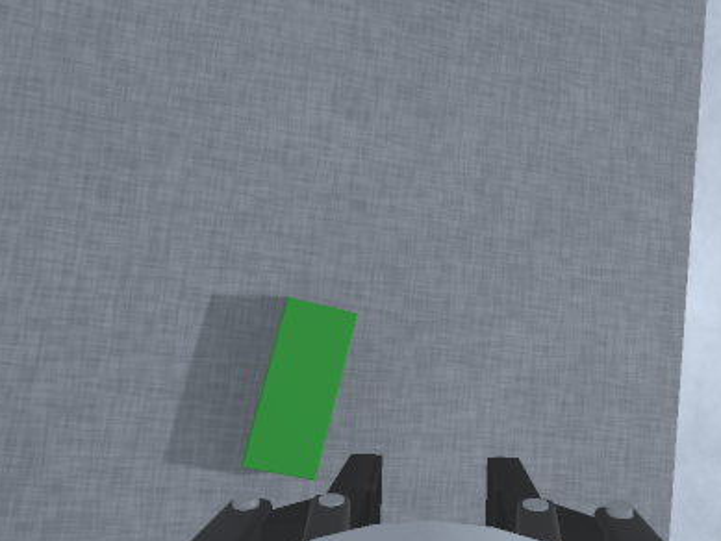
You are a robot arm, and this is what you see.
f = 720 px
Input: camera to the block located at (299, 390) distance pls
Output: That's 29.7 centimetres.
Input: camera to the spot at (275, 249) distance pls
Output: That's 31.6 centimetres.
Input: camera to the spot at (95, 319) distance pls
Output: That's 30.4 centimetres.
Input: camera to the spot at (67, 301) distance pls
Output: That's 30.3 centimetres.
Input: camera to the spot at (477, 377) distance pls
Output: That's 32.8 centimetres.
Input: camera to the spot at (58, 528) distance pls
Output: That's 30.1 centimetres.
